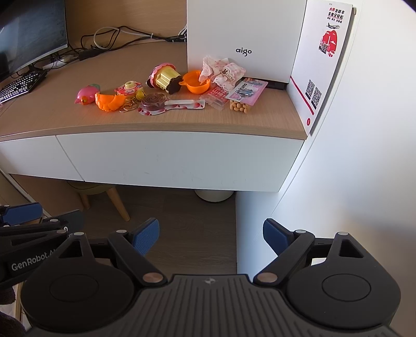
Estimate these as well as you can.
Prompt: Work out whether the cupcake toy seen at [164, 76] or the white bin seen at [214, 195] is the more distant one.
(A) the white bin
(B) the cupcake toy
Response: A

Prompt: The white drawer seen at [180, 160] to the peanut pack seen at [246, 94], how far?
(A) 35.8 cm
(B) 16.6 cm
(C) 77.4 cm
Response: B

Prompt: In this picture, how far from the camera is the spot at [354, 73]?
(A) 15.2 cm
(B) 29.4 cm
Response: A

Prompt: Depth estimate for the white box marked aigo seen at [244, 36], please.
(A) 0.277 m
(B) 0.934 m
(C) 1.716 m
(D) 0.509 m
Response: A

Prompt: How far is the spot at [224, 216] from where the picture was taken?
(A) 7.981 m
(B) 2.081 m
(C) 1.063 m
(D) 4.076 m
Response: C

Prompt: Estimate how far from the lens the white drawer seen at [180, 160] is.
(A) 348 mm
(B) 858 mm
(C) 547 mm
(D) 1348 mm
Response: A

